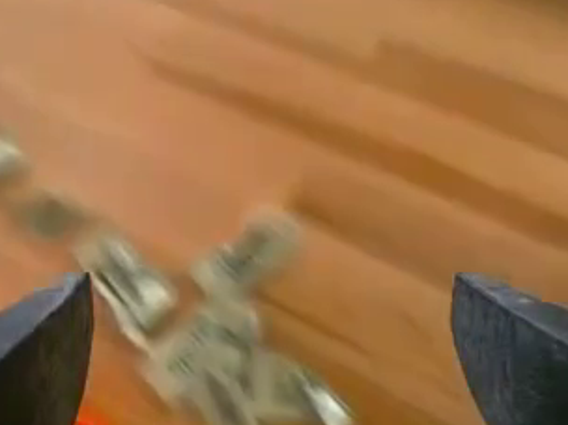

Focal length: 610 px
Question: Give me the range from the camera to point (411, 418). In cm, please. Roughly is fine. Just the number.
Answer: 31

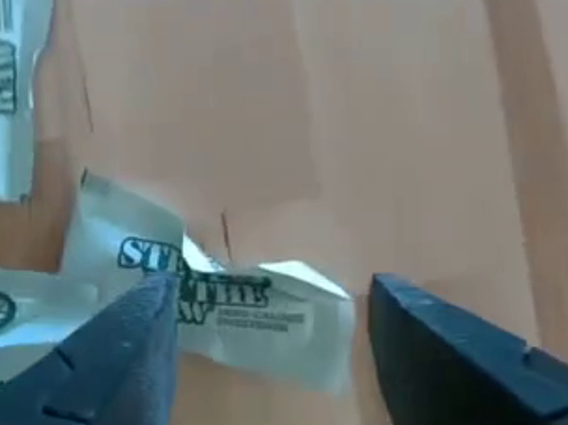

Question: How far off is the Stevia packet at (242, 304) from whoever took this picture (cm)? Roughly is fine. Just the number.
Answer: 13

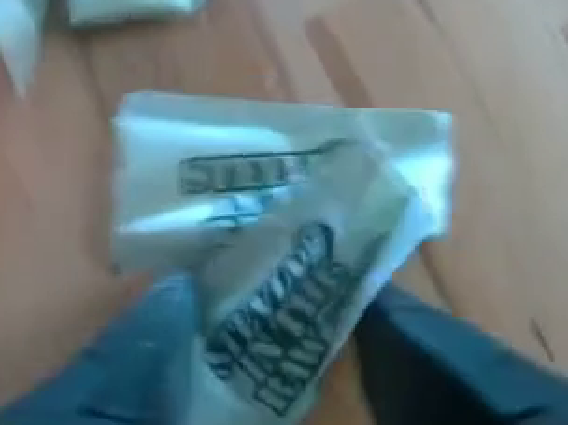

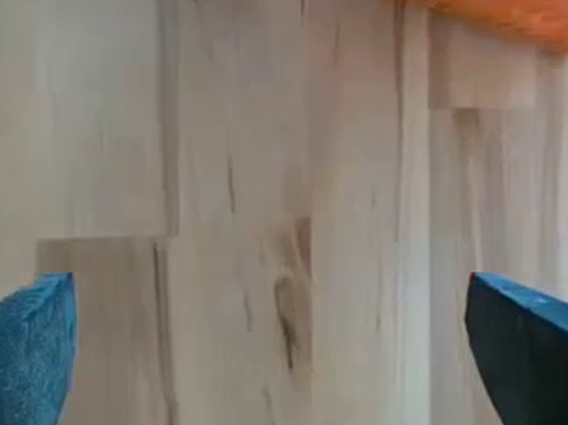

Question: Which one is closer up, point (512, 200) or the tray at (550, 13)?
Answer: tray at (550, 13)

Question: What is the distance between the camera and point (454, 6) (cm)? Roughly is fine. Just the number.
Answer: 21

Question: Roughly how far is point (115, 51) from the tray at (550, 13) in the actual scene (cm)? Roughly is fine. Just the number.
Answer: 13

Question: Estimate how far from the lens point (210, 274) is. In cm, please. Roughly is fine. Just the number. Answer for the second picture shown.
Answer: 13

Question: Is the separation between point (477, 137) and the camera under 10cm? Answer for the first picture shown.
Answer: no

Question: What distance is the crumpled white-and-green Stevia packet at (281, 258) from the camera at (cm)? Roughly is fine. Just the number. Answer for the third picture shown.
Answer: 10

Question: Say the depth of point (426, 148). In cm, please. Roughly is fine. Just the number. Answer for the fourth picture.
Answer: 22

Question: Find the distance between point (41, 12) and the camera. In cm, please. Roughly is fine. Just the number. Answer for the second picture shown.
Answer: 12

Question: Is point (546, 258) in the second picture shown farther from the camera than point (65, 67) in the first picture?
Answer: no

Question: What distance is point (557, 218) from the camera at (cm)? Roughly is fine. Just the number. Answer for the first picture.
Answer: 32

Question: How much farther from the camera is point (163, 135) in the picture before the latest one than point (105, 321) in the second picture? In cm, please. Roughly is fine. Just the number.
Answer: 3

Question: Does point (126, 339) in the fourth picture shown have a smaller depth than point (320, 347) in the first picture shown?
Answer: yes

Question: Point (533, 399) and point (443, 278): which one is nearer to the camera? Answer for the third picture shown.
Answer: point (533, 399)

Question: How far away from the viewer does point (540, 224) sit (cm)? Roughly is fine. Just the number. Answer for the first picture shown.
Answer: 32

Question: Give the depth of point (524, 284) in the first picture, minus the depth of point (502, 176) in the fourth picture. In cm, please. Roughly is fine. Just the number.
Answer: 9

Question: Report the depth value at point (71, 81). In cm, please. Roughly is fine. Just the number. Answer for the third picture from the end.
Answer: 13

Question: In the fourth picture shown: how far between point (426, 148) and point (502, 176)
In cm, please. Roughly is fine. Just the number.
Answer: 3

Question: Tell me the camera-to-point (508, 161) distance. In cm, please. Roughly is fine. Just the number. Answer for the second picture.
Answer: 14

